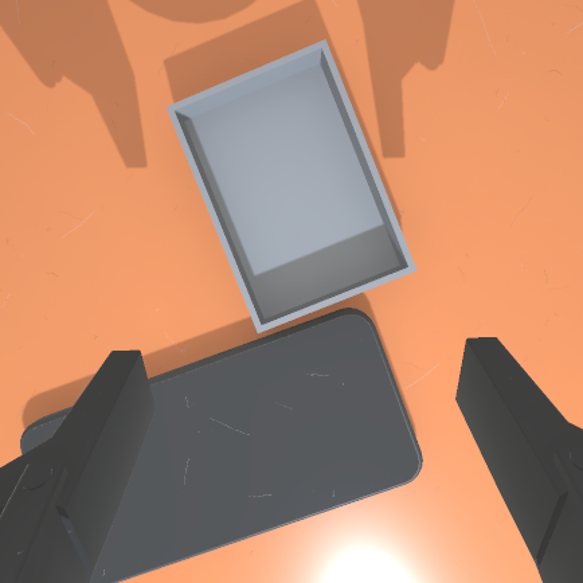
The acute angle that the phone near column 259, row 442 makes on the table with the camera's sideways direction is 20 deg.
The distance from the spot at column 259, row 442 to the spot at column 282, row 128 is 12.2 centimetres.
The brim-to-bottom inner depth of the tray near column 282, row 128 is 1.3 centimetres.
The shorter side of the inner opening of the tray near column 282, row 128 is 5.7 centimetres.
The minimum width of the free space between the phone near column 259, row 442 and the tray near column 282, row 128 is 0.4 centimetres.
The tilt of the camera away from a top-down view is 6 deg.
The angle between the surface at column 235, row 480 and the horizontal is 0 deg.
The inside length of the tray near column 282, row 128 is 8.4 centimetres.
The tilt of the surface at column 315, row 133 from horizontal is 0 deg.
